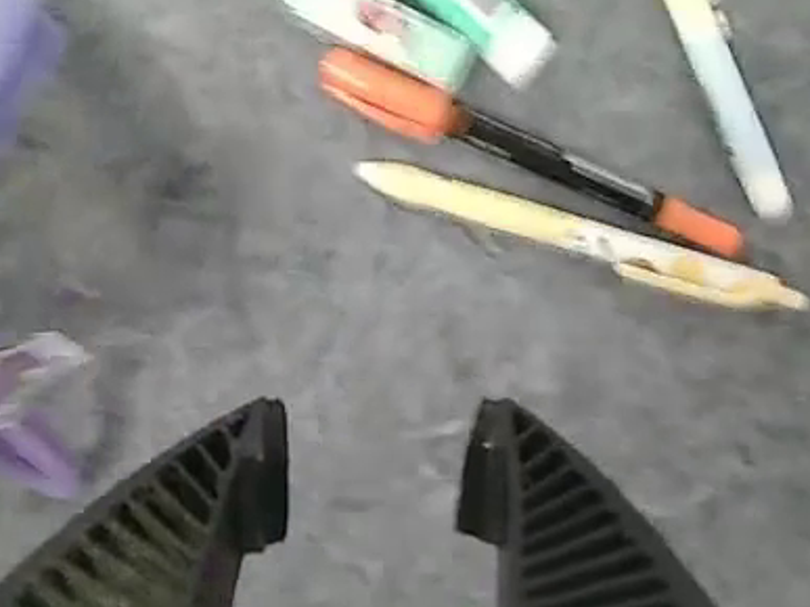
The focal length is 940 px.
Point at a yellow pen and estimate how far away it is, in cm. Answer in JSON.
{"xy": [570, 235], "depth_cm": 29.4}
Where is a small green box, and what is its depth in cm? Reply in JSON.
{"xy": [377, 24], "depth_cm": 28.8}
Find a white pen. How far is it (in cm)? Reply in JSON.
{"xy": [685, 7], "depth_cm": 30.1}
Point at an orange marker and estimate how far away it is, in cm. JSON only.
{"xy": [518, 143], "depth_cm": 29.8}
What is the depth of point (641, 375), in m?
0.294
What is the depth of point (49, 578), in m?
0.090
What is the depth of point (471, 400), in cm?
29.2
